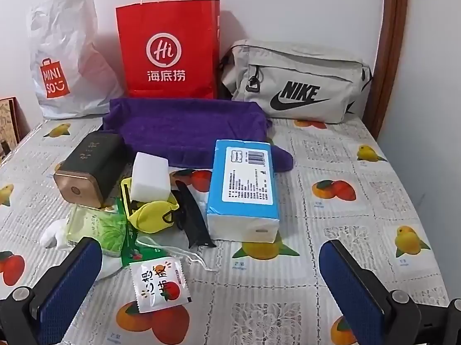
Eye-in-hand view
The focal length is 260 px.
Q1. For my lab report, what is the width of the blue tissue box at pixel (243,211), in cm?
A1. About 8.7 centimetres

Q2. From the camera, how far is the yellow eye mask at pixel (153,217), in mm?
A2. About 317 millimetres

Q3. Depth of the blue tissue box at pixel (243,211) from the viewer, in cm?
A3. About 30.0 centimetres

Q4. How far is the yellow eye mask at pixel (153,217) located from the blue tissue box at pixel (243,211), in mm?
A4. About 114 millimetres

